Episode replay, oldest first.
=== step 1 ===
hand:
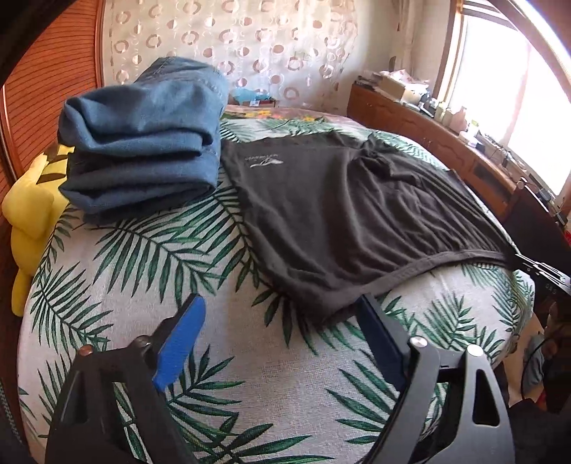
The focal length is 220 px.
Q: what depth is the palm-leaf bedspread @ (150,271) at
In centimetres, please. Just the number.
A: 13.5
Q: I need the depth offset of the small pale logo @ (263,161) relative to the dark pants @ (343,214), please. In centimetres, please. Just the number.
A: 5.5
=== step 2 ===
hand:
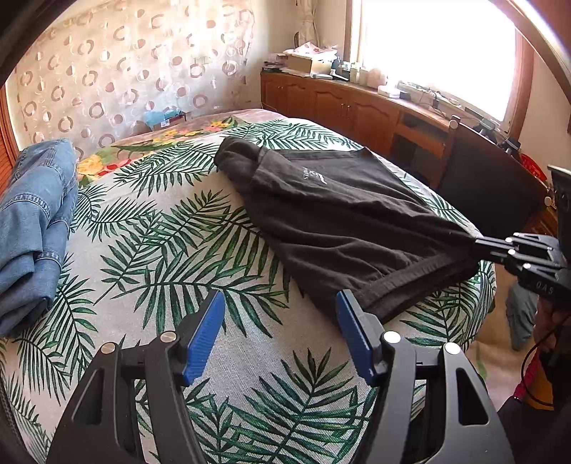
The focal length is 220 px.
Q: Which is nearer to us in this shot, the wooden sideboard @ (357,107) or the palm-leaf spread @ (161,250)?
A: palm-leaf spread
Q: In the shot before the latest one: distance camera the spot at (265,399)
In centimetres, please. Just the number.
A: 9.3
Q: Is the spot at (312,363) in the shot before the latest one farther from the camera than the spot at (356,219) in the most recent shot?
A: Nope.
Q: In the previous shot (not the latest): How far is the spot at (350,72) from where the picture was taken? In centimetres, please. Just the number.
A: 161.0
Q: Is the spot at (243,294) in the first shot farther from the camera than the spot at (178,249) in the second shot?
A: Nope.
